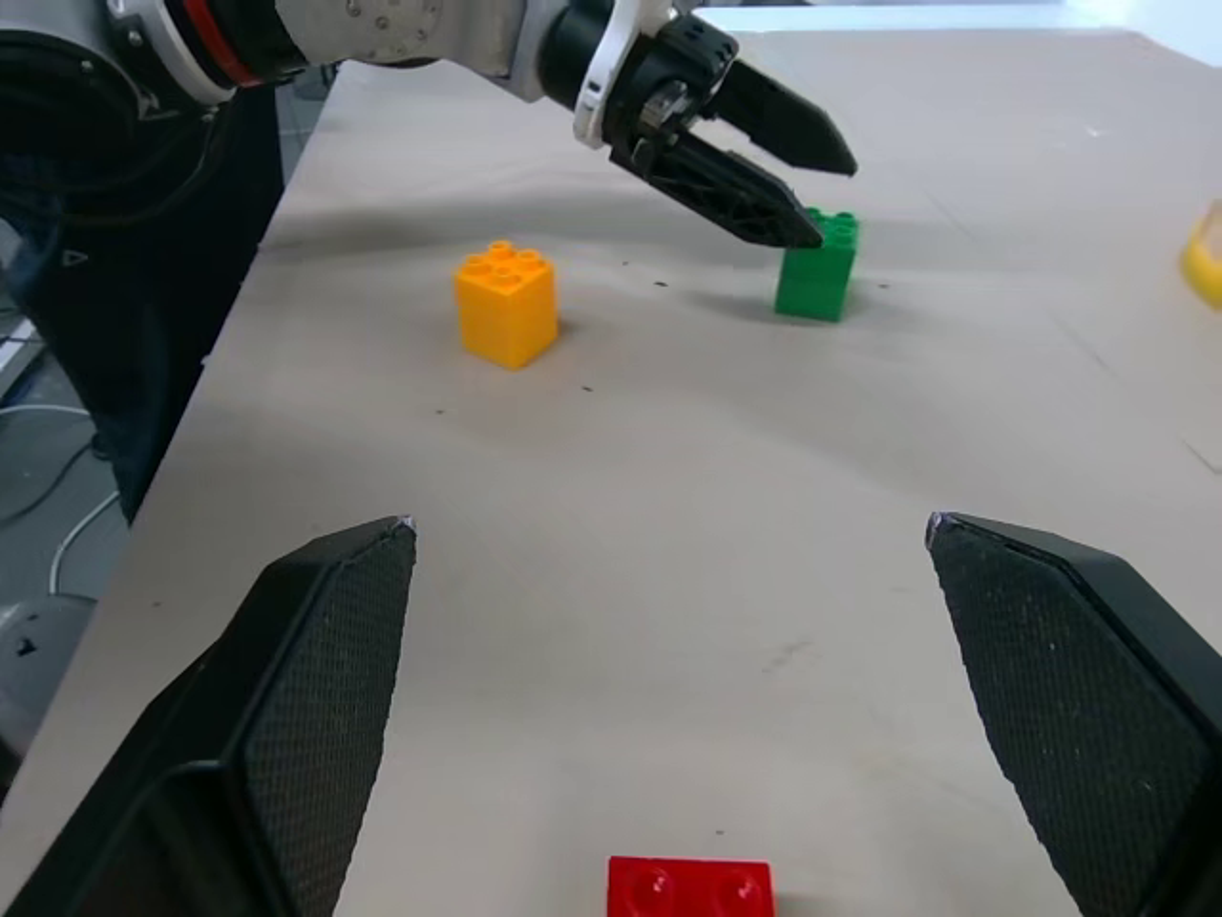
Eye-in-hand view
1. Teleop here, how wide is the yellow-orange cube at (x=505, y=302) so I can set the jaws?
Somewhere near 1.6 inches.
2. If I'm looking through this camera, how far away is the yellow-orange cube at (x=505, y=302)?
Somewhere near 11.5 inches.
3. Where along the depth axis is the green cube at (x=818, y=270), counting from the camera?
The camera is 13.0 inches from the green cube at (x=818, y=270).
